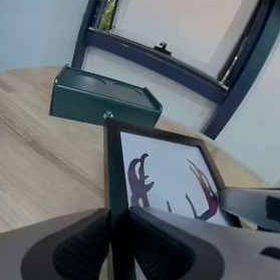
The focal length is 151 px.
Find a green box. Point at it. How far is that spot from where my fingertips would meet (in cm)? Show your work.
Where the fingertips would meet: at (128, 207), depth ~ 11.0 cm
Green box: at (106, 100), depth ~ 30.1 cm
Ahead = object depth - fingertip depth = 30.1 - 11.0 = 19.1 cm
Right of the fingertips ~ -3.1 cm
Down from the fingertips ~ -13.1 cm
Total distance = sqrt(ahead**2 + right**2 + down**2) = sqrt(19.1**2 + (-3.1)**2 + (-13.1)**2) = 23.4 cm
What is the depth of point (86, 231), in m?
0.076
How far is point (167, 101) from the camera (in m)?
0.846
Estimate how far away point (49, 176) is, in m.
0.195
